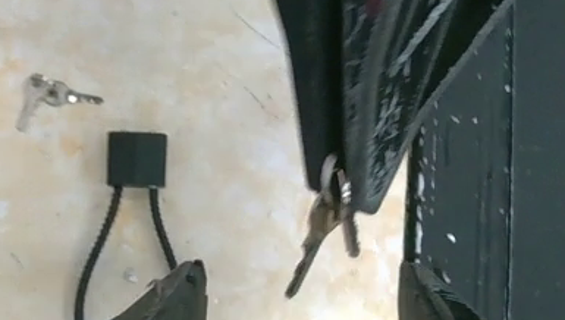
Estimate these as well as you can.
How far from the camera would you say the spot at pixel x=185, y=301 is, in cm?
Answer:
That's 11.9 centimetres.
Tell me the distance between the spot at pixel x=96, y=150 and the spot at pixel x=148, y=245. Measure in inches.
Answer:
Somewhere around 2.6 inches.
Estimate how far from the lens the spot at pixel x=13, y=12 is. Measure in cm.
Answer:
Looks like 39.1 centimetres.
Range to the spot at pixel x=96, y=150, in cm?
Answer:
Estimated at 38.1 centimetres.
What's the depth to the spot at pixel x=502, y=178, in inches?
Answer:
It's about 16.2 inches away.
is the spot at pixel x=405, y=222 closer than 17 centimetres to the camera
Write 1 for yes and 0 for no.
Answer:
0
